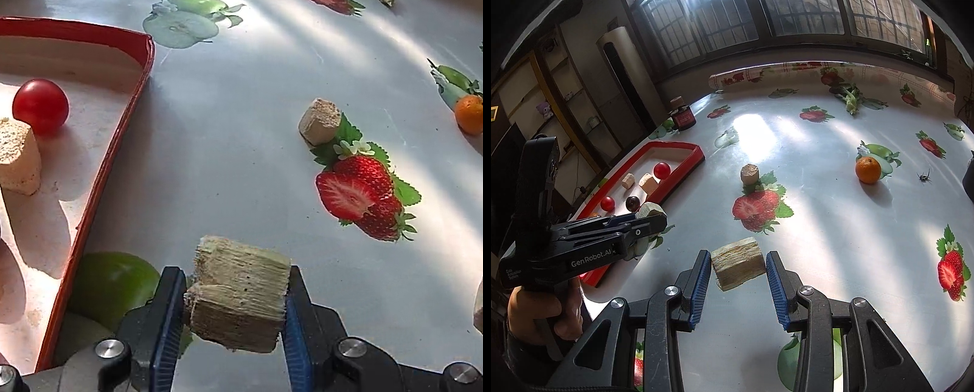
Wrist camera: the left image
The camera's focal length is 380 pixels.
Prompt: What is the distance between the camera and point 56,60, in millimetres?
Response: It's roughly 226 millimetres from the lens.

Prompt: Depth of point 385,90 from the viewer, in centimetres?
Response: It's about 28.6 centimetres away.

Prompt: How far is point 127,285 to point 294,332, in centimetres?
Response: Estimated: 9.5 centimetres.

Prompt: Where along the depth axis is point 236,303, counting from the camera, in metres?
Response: About 0.105 metres.

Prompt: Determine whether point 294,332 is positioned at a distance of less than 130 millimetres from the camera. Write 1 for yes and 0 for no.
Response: 1

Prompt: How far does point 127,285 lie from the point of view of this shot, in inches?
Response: Depth: 6.4 inches.

